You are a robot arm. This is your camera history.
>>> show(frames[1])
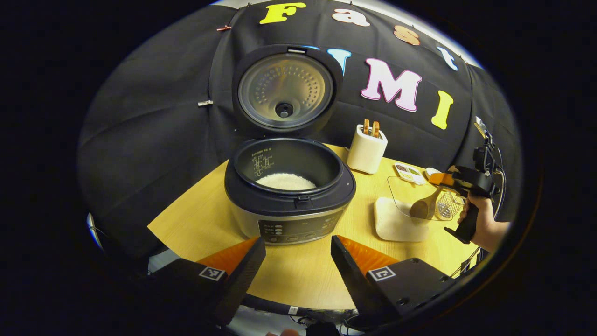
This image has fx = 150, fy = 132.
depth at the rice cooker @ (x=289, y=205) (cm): 19
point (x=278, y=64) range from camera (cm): 22
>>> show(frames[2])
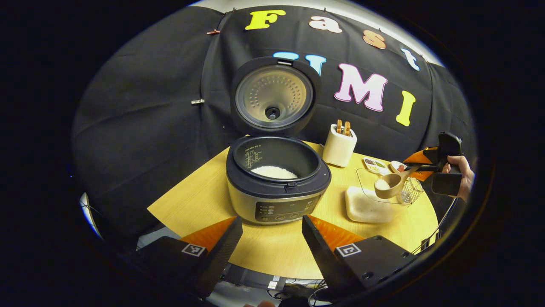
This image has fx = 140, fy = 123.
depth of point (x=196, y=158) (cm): 91
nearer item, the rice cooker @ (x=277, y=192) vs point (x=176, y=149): rice cooker @ (x=277, y=192)
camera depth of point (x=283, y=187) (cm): 23
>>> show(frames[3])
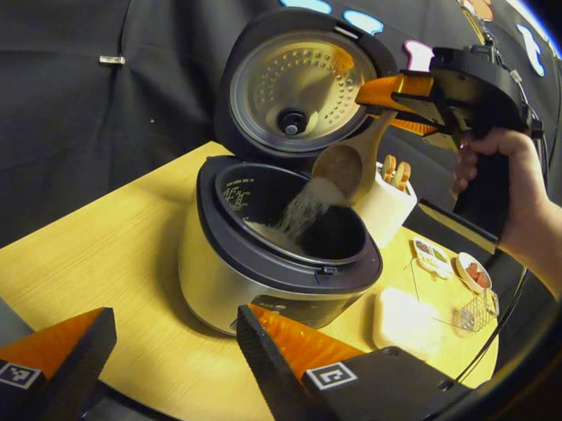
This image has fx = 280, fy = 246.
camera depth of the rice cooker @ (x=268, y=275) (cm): 23
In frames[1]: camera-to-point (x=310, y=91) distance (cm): 29
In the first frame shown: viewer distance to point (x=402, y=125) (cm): 65
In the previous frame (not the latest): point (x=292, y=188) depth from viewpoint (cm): 23
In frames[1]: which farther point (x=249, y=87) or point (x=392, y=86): point (x=392, y=86)
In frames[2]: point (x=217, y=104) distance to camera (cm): 84
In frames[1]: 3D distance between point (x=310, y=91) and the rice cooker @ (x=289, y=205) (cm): 27
